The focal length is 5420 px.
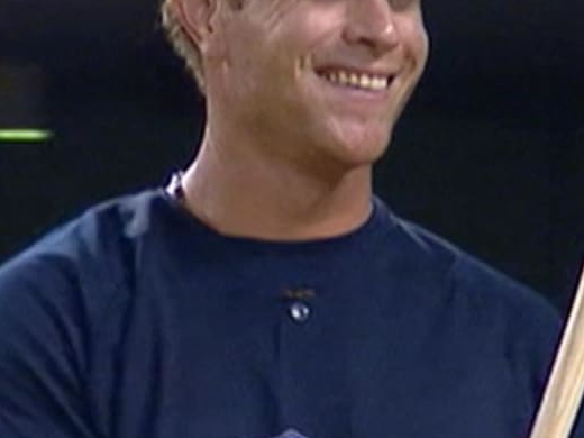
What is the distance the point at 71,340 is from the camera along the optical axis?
15.9ft

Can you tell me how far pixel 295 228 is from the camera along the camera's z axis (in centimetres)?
504

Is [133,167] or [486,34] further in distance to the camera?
[133,167]

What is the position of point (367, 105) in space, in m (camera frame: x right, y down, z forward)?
(0.07, -0.10, 4.84)

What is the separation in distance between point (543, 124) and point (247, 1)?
83.8 feet

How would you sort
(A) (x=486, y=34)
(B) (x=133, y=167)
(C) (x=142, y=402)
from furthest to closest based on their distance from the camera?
(B) (x=133, y=167) > (A) (x=486, y=34) > (C) (x=142, y=402)

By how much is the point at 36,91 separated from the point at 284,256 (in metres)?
22.6

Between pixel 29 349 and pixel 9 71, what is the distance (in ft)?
71.3

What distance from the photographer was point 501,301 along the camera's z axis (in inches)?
199

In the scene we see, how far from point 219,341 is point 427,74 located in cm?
2242

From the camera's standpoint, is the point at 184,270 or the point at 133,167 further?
the point at 133,167

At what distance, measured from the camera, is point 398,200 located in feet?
102

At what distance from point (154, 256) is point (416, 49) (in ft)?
1.02

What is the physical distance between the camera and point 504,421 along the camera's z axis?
4.93 meters

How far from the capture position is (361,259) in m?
5.05

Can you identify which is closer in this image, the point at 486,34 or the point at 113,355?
the point at 113,355

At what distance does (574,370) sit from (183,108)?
2546cm

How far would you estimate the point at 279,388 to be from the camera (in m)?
4.90

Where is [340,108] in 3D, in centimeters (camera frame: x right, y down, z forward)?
(4, -10, 483)

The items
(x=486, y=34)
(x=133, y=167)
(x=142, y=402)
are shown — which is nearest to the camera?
(x=142, y=402)

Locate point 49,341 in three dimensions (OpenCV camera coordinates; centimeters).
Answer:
(-22, 11, 483)

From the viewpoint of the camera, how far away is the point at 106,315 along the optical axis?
4901 millimetres

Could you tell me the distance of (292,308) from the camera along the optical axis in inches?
195
